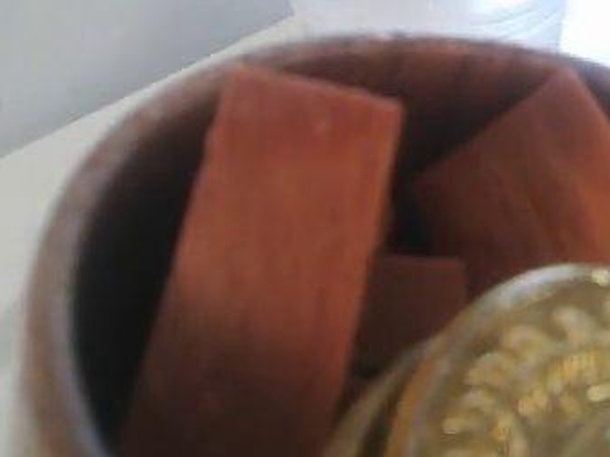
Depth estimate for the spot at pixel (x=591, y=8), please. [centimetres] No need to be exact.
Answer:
approximately 53 centimetres
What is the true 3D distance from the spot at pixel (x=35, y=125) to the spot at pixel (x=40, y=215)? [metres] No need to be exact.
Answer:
approximately 0.08 metres
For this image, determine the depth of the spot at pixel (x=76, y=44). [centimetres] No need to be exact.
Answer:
approximately 50 centimetres
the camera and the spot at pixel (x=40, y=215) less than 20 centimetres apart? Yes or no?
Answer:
no
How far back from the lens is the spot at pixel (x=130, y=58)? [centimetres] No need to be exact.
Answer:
approximately 53 centimetres
